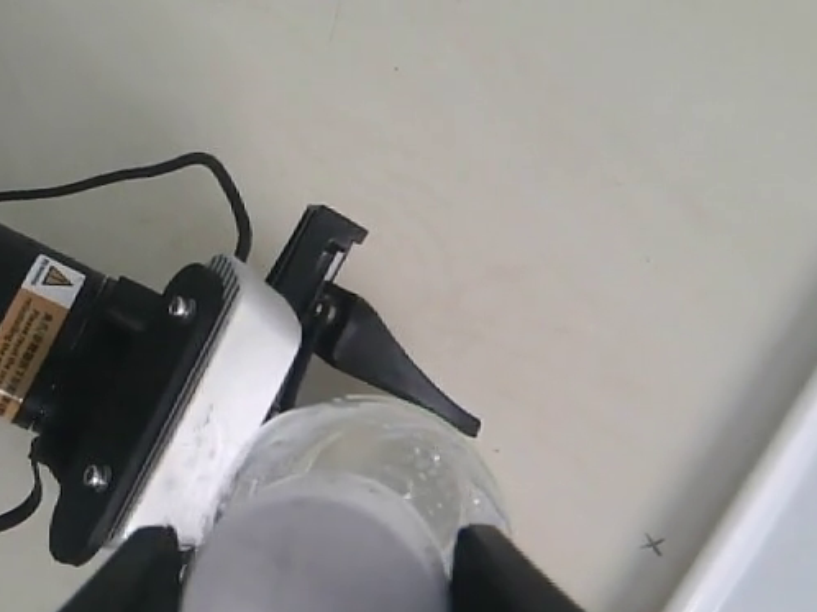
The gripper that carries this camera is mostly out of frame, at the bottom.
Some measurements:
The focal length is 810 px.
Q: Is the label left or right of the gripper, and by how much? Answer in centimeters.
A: Best guess: 8.2 centimetres to the left.
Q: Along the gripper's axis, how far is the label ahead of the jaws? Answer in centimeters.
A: Approx. 13.4 centimetres.
